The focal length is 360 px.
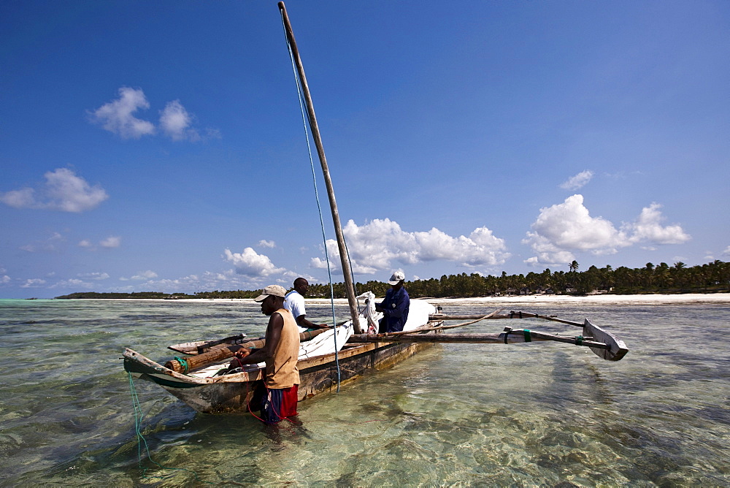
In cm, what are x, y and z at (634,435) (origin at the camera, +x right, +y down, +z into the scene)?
(442, 315, 588)

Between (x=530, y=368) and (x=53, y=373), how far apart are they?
14380 mm

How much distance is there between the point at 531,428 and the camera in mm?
6207

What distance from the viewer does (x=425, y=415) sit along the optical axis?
6.94m

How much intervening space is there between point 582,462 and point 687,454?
5.56 ft

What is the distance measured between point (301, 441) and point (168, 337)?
1693 cm

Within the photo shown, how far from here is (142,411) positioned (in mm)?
7281

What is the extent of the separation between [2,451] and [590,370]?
13621 mm

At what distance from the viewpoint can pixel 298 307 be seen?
28.0 feet

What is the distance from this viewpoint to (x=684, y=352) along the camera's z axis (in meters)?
13.1

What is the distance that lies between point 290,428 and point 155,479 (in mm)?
1924

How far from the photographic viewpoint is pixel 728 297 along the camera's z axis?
41094 millimetres

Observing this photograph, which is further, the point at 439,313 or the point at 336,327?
the point at 439,313

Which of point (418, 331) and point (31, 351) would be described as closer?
point (418, 331)

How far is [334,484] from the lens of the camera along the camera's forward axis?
450cm

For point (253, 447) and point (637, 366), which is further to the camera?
point (637, 366)

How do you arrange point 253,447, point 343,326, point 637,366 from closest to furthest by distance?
1. point 253,447
2. point 343,326
3. point 637,366

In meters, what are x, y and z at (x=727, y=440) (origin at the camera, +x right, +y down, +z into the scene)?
(5.73, 3.11, 5.65)

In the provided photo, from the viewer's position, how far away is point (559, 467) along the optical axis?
192 inches

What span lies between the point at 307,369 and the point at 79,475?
355cm

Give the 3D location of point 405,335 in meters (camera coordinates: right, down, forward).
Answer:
(1.00, 2.26, 8.80)

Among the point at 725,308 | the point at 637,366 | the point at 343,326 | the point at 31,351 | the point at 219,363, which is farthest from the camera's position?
the point at 725,308

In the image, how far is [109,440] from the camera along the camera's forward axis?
5.86 meters
